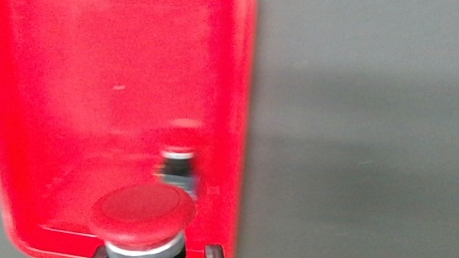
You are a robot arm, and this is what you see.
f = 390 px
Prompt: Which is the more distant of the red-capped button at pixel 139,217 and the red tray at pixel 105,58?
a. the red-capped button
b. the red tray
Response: b. the red tray

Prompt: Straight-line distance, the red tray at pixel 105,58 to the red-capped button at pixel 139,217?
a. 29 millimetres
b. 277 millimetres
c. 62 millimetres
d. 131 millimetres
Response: b. 277 millimetres

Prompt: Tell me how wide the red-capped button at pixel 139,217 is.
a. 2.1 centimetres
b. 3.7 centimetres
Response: b. 3.7 centimetres

